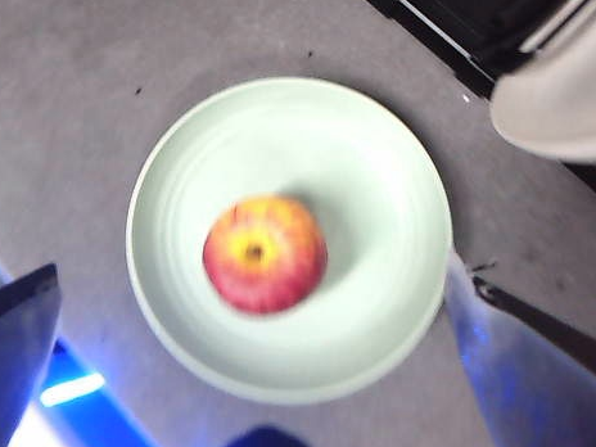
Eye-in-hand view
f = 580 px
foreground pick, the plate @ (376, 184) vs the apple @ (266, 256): the apple
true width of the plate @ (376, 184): 0.198 m
